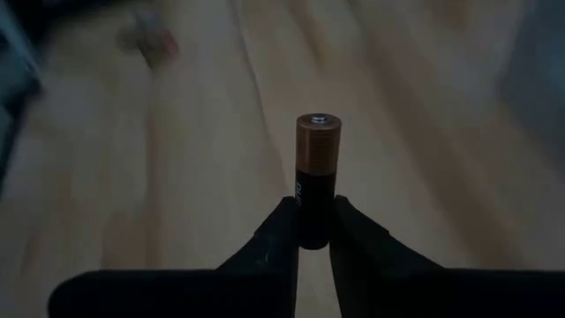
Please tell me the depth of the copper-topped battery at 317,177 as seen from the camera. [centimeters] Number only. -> 9.4
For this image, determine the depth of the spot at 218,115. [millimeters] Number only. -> 313
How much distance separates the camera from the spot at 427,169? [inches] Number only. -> 9.0
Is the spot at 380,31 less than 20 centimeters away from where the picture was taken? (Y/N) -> N
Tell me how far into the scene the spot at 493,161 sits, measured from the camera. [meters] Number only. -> 0.220
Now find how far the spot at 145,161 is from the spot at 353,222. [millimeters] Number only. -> 284
